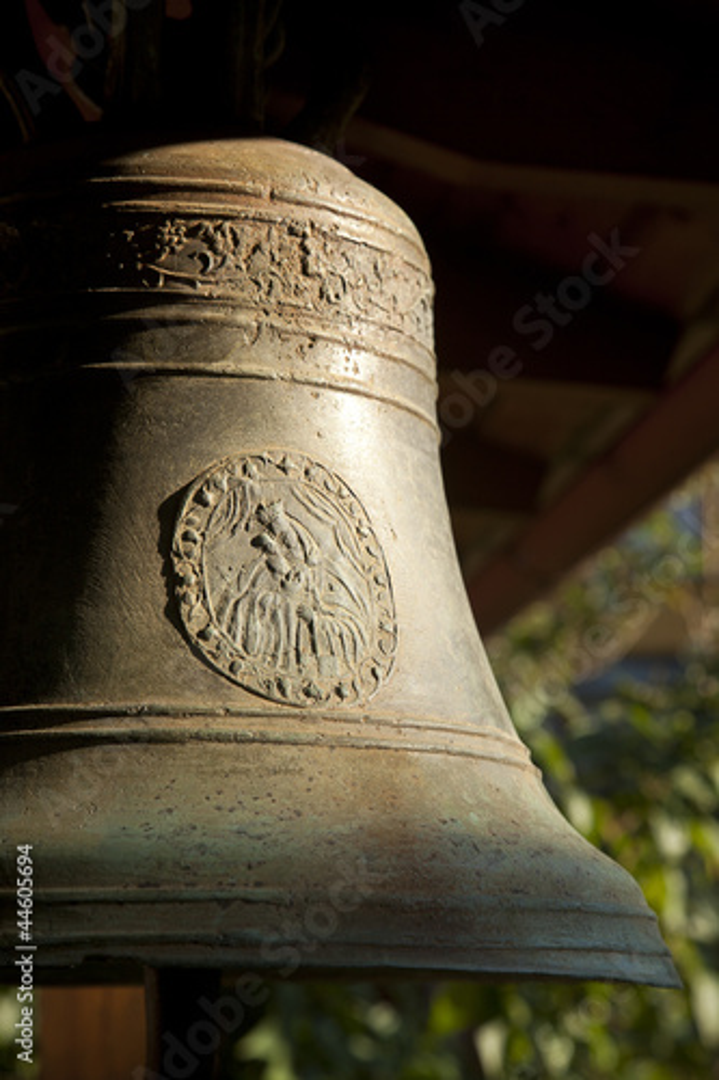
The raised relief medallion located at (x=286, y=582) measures 85 mm across.
